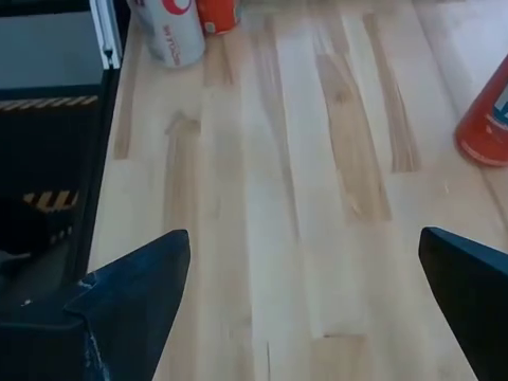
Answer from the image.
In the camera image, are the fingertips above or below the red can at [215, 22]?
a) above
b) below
b
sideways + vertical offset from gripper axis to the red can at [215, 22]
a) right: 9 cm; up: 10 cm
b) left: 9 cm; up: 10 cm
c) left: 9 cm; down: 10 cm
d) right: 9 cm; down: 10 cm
b
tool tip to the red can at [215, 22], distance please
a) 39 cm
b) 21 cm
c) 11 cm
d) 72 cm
a
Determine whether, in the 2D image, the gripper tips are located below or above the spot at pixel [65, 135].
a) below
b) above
a
